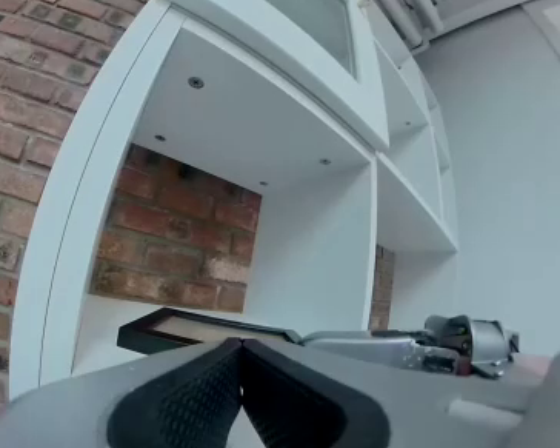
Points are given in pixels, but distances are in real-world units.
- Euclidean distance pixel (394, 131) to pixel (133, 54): 30.4 in
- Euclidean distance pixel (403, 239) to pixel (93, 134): 30.7 in
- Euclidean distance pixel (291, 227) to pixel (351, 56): 10.5 in
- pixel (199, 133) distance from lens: 10.6 in
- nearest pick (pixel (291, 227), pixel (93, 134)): pixel (93, 134)
